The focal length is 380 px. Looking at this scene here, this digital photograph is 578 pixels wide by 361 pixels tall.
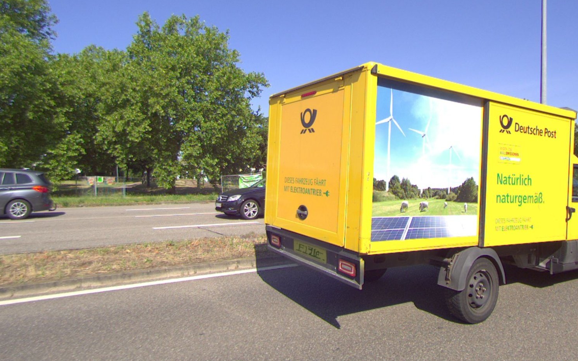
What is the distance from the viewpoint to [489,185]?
3.88 meters

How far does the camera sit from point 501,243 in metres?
3.96

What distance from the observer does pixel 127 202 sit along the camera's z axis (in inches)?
745

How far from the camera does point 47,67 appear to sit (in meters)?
26.6

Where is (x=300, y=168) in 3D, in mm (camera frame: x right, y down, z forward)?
(85, -82, 2778)

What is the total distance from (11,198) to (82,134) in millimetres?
20422

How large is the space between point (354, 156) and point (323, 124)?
0.38 meters

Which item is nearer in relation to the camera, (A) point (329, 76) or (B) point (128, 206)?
(A) point (329, 76)

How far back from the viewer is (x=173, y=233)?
844 cm

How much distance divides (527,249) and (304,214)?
3.01m

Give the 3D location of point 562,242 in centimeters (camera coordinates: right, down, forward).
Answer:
(336, 73, 469)

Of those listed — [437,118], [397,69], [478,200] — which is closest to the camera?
[397,69]

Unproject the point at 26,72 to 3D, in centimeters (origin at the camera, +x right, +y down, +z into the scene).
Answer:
(-1677, -665, 2457)

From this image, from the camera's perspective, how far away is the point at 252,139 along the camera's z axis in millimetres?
2595

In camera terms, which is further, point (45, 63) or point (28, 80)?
point (45, 63)

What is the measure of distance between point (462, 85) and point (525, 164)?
1.28 m

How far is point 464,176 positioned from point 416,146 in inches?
27.0

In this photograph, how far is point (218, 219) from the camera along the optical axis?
3.00 meters

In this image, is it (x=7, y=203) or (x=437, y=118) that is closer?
(x=437, y=118)

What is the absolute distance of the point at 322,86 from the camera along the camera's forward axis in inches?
111

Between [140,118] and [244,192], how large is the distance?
2759 cm

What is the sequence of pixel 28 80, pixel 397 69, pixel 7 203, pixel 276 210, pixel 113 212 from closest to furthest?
pixel 276 210 → pixel 397 69 → pixel 7 203 → pixel 113 212 → pixel 28 80

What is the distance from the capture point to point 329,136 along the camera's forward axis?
2.91 m
